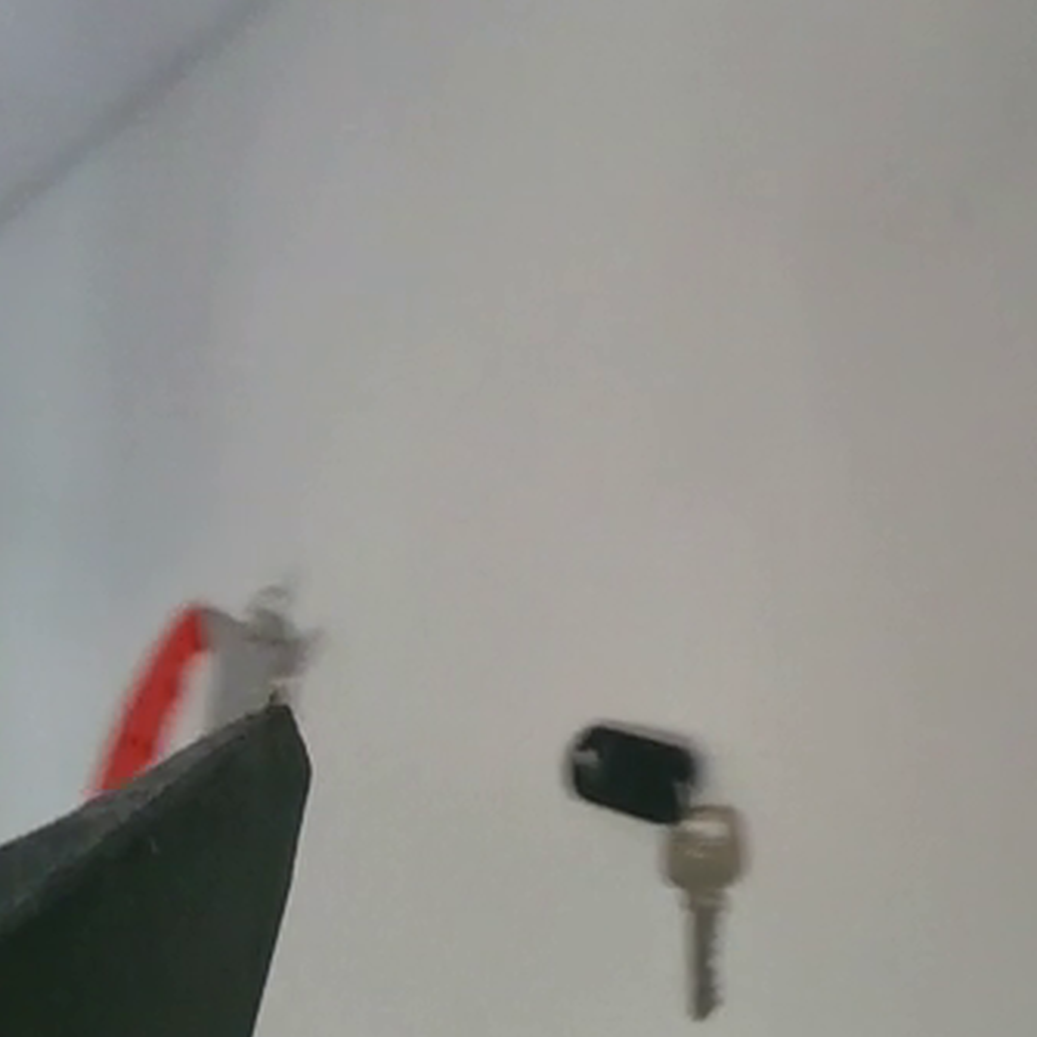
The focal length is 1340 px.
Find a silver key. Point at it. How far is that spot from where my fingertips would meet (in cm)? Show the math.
Where the fingertips would meet: at (674, 743), depth ≈ 14.9 cm
Silver key: at (701, 852), depth ≈ 35.3 cm
Forward = object depth − fingertip depth = 35.3 − 14.9 = 20.4 cm
Right of the fingertips ≈ 0.5 cm
Down from the fingertips ≈ 5.2 cm
Distance = √(forward² + right² + down²) = √(20.4² + 0.5² + 5.2²) = 21.1 cm
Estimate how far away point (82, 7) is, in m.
0.580
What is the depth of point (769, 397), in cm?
37.2
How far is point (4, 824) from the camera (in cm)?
58.3
